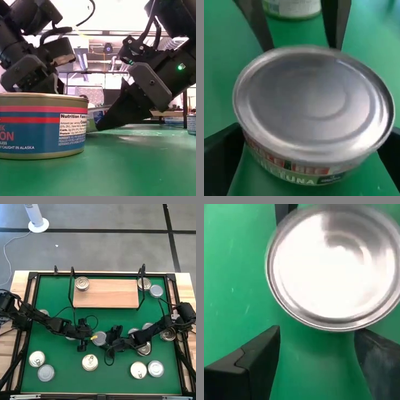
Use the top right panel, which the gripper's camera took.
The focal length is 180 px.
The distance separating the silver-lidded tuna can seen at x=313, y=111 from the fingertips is 0.026 meters.
